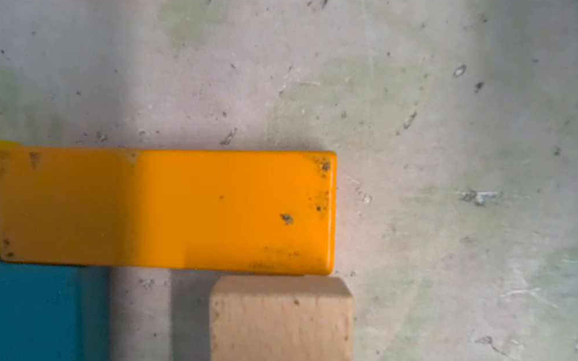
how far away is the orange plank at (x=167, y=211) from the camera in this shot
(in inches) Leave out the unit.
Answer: 3.7
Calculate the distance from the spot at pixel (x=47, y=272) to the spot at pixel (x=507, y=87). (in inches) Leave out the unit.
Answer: 4.9
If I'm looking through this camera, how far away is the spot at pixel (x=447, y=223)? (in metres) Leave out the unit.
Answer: 0.102
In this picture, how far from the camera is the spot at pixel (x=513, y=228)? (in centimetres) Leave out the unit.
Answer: 10.1
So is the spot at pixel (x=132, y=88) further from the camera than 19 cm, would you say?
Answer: no
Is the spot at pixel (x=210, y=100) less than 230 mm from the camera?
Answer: yes
